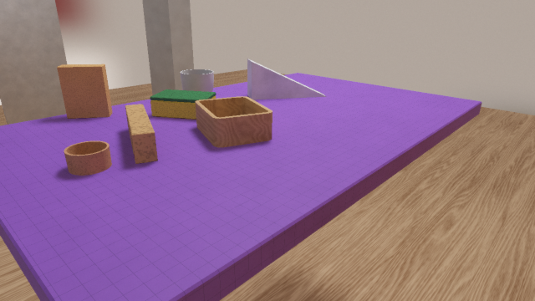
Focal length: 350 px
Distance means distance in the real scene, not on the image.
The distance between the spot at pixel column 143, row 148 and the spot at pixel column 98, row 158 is 5.1 cm.
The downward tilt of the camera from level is 22°.
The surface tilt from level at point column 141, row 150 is 90°.
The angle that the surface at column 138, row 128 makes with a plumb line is 90°.
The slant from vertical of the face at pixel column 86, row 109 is 0°.
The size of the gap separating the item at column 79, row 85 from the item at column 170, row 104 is 7.2 cm.
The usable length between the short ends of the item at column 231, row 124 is 10.2 cm.
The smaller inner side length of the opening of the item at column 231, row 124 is 7.9 cm.
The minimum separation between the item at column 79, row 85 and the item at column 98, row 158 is 19.4 cm.
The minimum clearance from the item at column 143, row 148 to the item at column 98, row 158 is 2.7 cm.
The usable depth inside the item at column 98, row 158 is 2.0 cm.
